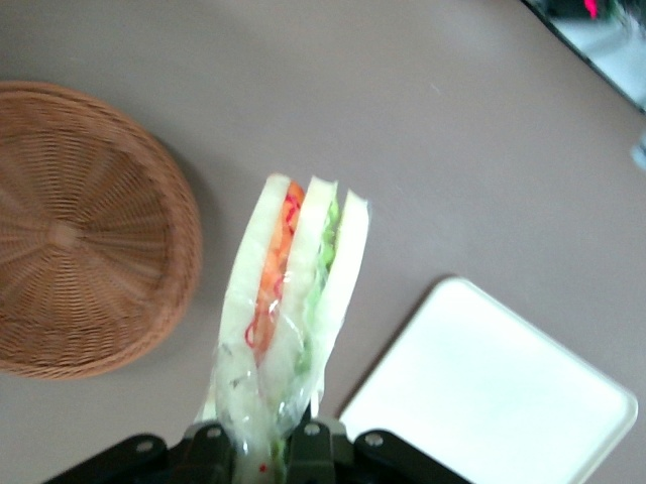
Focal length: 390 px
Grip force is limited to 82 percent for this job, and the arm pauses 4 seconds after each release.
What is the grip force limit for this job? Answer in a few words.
82 percent
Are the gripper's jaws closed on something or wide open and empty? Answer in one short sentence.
The gripper is closed on something it is holding.
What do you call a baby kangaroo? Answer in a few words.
A joey
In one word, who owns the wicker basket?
Unknown
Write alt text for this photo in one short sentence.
A gripper holds a wrapped sandwich above a grey surface with a round wicker basket and a white tray.
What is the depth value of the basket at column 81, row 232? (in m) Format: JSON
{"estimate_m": 0.416}
